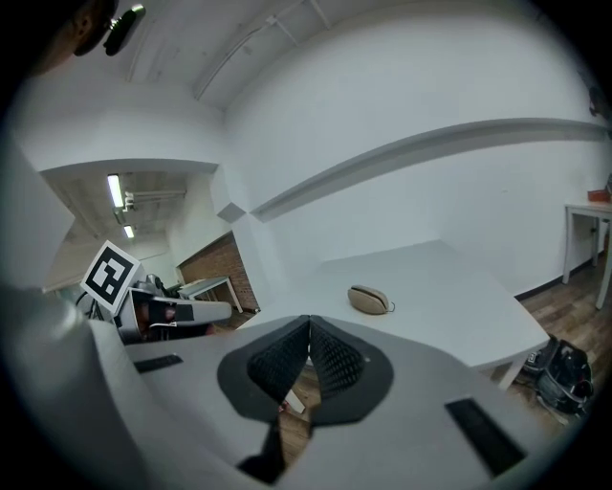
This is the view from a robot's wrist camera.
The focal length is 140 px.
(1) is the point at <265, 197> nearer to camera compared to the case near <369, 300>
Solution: no
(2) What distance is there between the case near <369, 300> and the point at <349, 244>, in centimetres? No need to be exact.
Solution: 88 cm
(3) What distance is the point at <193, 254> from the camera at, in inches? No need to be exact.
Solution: 117 in
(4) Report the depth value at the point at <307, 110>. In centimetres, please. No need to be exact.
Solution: 100 cm
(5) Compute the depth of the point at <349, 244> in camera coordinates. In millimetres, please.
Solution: 1278 mm
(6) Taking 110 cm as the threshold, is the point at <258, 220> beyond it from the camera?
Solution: yes
